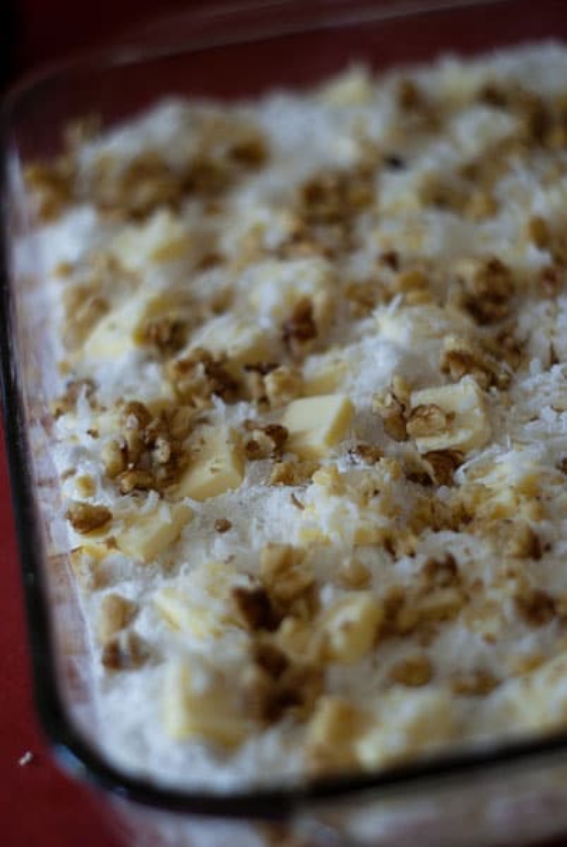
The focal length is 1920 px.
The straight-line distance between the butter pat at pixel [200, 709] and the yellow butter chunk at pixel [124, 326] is 13.6 centimeters.
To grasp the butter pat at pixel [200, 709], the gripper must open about 2.1 centimeters.
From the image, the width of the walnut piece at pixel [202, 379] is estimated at 1.4 centimeters.
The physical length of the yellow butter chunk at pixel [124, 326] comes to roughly 2.6 centimeters.
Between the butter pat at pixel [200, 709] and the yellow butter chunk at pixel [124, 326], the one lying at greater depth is the yellow butter chunk.
